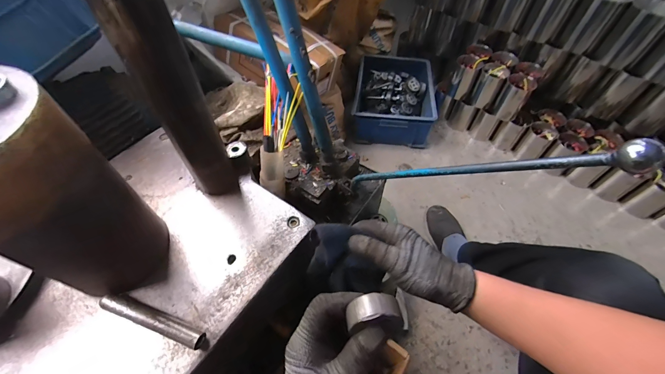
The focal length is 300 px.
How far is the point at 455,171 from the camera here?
0.381 meters

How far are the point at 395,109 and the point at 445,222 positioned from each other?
511 mm

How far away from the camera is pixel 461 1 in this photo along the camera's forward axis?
1.071 metres

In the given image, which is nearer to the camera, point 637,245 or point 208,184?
point 208,184

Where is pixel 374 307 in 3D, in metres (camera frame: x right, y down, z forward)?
(0.037, 0.108, 0.264)

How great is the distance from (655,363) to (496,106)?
955 mm

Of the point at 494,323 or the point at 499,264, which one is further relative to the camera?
the point at 499,264

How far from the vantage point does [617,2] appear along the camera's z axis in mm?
832

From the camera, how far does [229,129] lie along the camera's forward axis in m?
0.651

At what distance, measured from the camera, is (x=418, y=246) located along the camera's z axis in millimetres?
344

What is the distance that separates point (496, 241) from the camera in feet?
2.978

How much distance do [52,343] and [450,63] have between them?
4.656ft

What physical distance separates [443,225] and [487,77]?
0.554 m

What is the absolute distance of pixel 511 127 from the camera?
1.061m

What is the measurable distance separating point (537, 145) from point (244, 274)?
1112mm

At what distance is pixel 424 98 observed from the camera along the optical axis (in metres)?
1.152

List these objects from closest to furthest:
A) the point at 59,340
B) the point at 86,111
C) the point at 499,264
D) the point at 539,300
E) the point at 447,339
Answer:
1. the point at 539,300
2. the point at 59,340
3. the point at 499,264
4. the point at 86,111
5. the point at 447,339

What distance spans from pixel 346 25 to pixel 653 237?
1.192 m

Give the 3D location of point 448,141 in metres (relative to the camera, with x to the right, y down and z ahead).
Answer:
(0.462, -0.181, 1.180)

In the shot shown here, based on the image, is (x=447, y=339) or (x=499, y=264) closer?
(x=499, y=264)

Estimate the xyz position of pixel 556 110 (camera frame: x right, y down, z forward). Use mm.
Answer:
(821, -280, 1083)

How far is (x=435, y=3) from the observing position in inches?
44.40

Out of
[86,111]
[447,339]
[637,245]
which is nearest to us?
[86,111]
